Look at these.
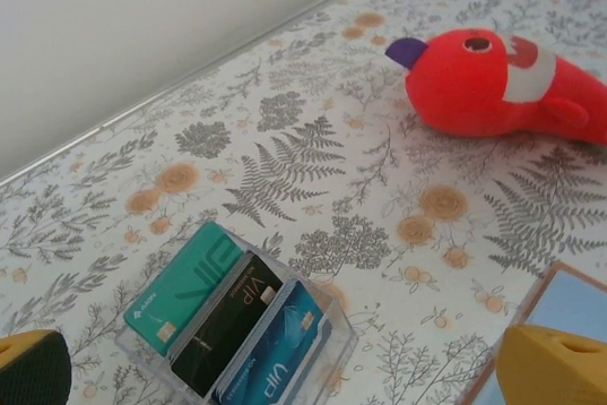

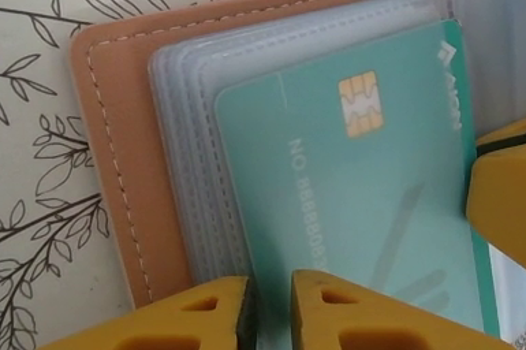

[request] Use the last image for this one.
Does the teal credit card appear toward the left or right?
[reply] Right
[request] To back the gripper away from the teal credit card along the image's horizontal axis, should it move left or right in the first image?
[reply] Right
